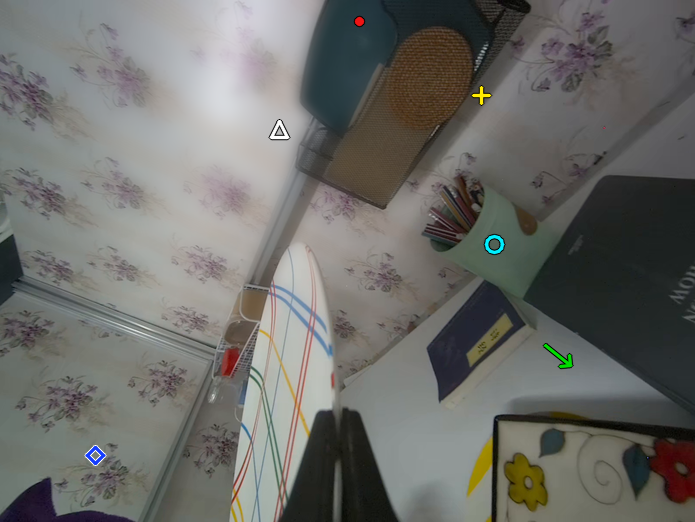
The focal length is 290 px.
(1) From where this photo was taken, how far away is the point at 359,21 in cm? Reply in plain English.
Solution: The depth is 32.8cm.
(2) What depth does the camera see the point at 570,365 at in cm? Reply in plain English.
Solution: Depth: 36.8cm.
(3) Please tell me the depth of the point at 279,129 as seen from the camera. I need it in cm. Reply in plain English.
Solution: It's about 49.4cm away.
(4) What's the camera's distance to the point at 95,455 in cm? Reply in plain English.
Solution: 65.5cm or so.
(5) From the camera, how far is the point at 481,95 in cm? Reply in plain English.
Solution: That's 44.3cm.
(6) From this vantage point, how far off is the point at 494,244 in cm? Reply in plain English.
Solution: It's roughly 39.3cm from the lens.
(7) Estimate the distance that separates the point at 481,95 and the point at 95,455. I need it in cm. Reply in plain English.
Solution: 104.6cm or so.
